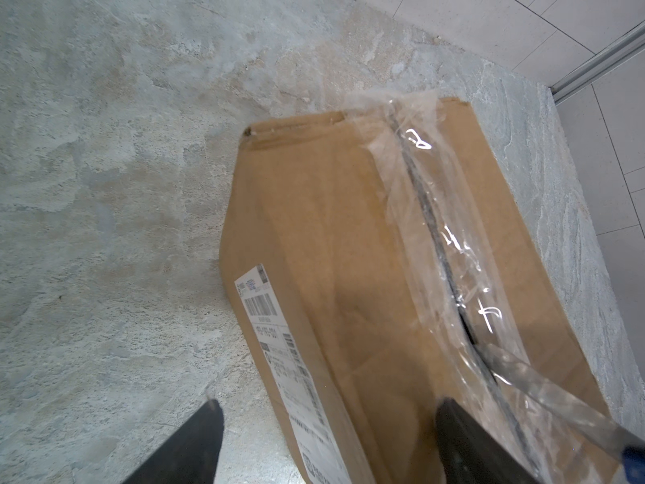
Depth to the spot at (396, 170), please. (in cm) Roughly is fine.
Roughly 11 cm.

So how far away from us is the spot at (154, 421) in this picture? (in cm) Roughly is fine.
About 18 cm from the camera.

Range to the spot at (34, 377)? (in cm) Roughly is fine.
Its depth is about 16 cm.

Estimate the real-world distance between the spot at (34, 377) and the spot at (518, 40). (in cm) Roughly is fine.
~77 cm

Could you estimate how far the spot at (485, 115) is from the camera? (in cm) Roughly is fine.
46 cm.

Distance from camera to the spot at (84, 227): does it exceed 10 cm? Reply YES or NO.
YES

